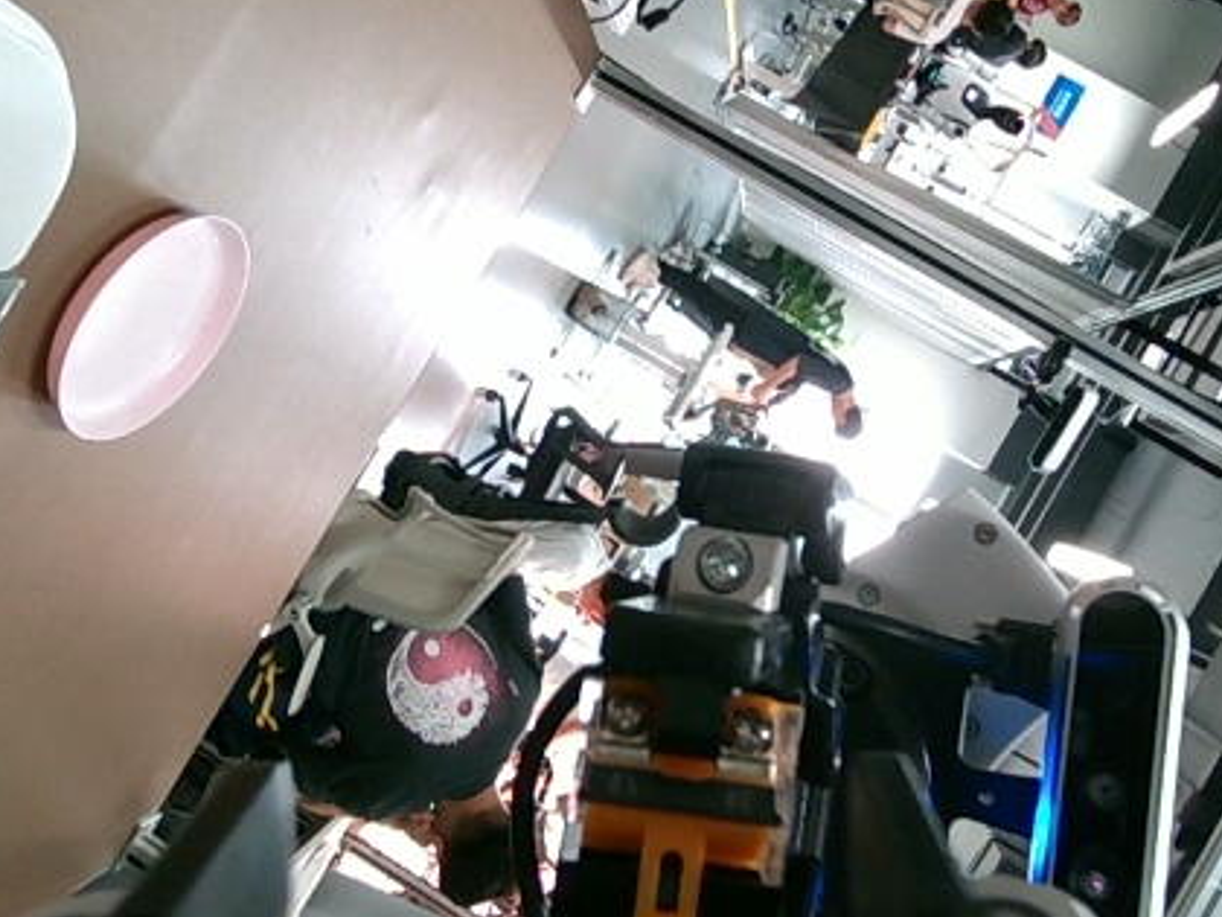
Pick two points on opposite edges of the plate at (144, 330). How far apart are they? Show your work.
True size ≈ 19.1 cm
Opposite edges: (69, 425), (224, 218)
Size in the image = sqrt((224 - 69)^2 + (425 - 218)^2) = 259 px
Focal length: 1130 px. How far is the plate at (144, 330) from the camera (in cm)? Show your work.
Depth = focal length * true size / size in the image = 1130 * 19.1 / 259 = 83.3 cm
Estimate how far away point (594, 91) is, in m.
1.634
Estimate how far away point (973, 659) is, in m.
0.360
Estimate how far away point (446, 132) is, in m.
1.206
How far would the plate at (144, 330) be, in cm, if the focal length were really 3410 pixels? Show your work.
Depth = focal length * true size / size in the image = 3410 * 19.1 / 259 = 251.5 cm
